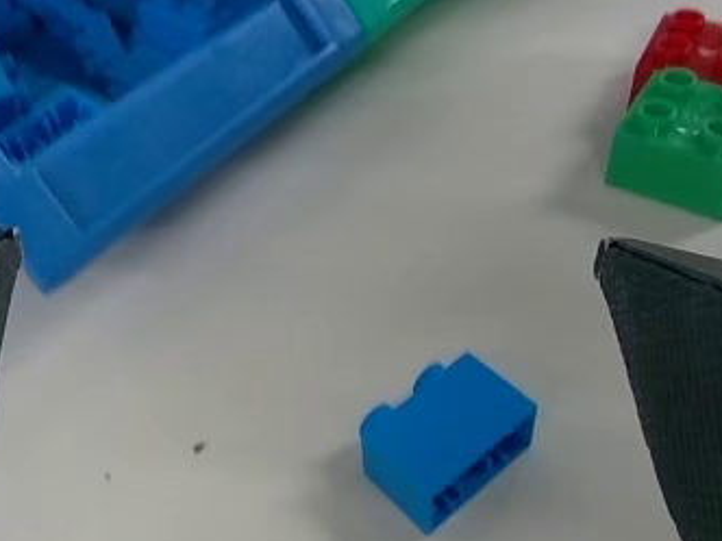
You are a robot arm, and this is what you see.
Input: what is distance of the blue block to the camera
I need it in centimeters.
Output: 17.3
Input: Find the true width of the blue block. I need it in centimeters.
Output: 2.4
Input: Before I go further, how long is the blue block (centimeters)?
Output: 3.5
